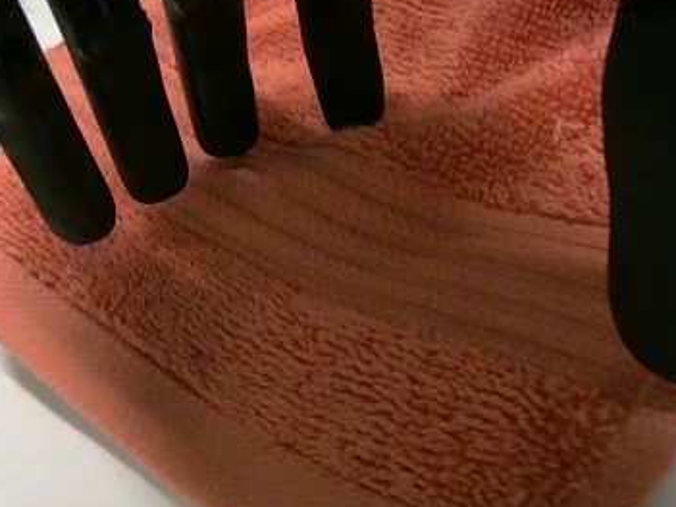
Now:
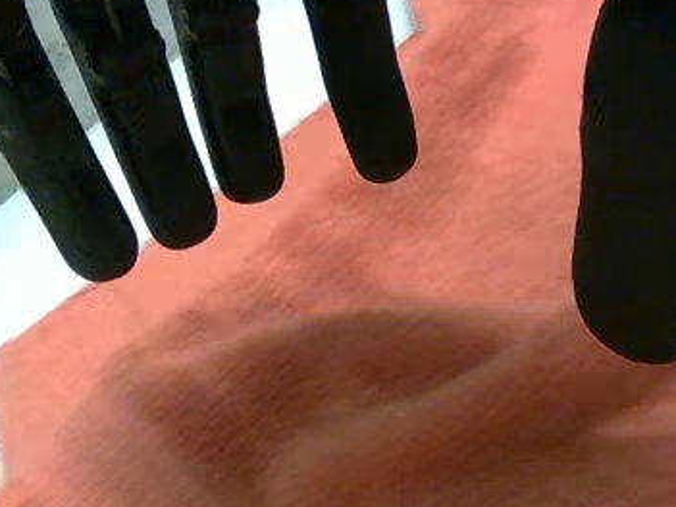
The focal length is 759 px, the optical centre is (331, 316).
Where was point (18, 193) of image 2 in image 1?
out of view
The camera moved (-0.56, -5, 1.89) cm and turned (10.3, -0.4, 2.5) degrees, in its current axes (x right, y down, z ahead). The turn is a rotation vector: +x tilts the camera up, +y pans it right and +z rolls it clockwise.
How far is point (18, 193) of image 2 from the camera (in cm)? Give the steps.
In image 1: out of view, so can't triangulate
Depth: about 69.7 cm
